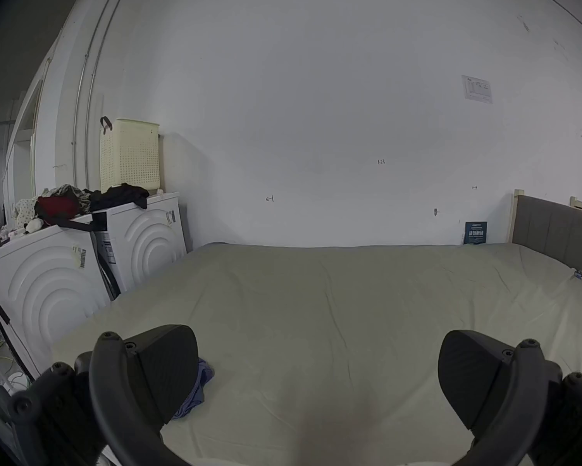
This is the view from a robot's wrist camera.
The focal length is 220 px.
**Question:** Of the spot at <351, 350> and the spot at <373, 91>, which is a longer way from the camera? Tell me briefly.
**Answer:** The spot at <373, 91>, it's more distant.

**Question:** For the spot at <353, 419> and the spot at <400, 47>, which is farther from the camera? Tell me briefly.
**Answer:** I'd go with the spot at <400, 47>.

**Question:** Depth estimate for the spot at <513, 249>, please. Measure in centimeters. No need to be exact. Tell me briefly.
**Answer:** 77 centimetres from the camera.

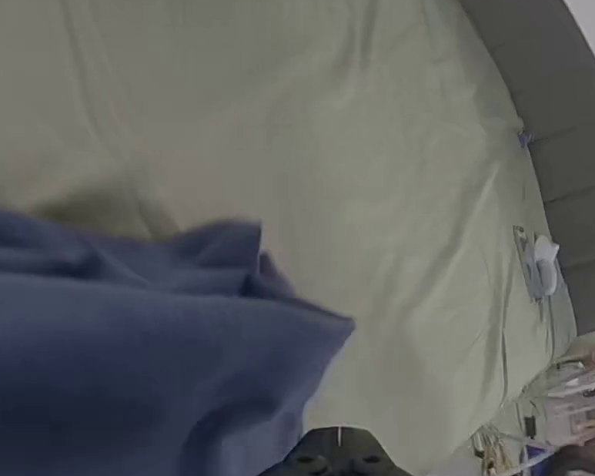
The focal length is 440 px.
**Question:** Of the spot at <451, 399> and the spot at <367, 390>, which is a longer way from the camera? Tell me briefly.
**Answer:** The spot at <451, 399>, it's more distant.

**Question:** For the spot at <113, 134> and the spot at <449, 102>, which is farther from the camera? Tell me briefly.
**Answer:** I'd go with the spot at <449, 102>.

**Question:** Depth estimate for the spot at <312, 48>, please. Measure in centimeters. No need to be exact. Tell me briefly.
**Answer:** 33 centimetres from the camera.

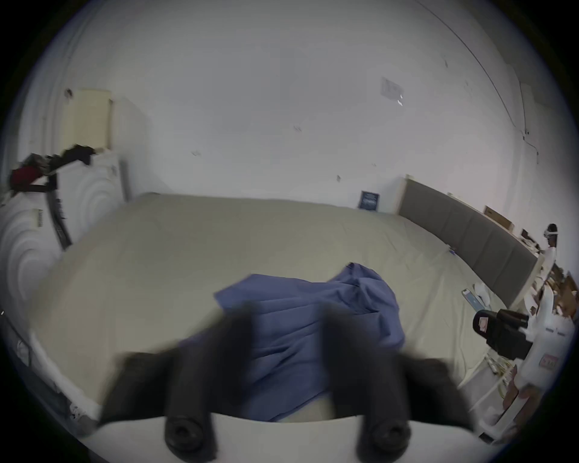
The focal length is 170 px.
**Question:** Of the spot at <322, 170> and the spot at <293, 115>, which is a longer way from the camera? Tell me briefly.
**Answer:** The spot at <322, 170>, it's more distant.

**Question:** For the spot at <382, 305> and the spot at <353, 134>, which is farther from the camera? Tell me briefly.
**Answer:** I'd go with the spot at <353, 134>.

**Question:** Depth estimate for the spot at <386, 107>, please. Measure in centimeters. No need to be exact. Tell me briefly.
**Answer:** 91 centimetres from the camera.

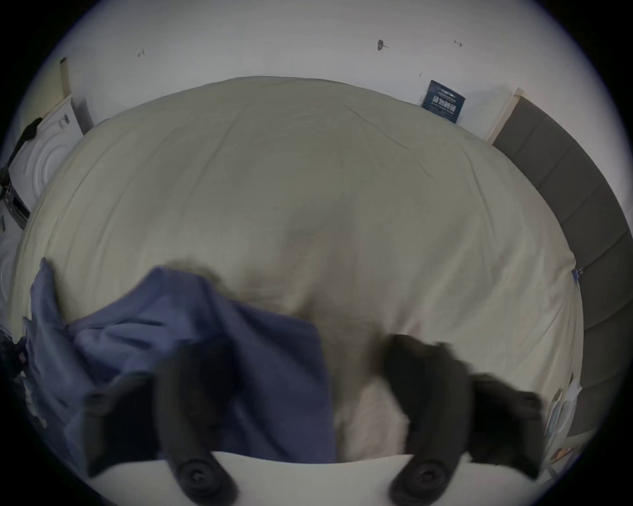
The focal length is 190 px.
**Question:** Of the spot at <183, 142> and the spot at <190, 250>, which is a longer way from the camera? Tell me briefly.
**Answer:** The spot at <183, 142>, it's more distant.

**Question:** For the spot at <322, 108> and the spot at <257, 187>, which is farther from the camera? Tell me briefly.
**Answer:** I'd go with the spot at <322, 108>.

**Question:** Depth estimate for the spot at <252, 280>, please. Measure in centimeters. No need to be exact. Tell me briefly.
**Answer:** 11 centimetres from the camera.

